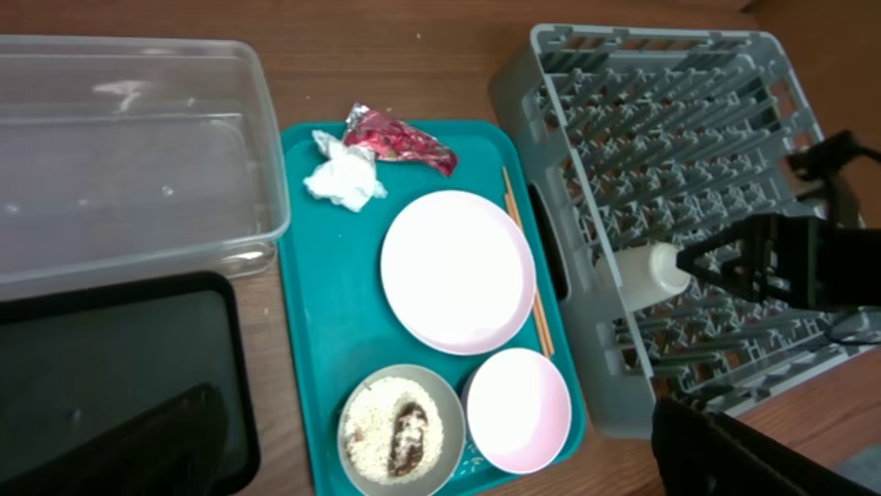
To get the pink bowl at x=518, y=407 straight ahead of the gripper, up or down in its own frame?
down
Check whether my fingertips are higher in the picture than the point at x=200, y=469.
yes
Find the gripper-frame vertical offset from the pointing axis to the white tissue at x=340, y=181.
down by 7.0 cm
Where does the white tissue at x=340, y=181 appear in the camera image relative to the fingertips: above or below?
above
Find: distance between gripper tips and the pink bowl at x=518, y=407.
41.7 cm
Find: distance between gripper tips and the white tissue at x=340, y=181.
40.2 cm
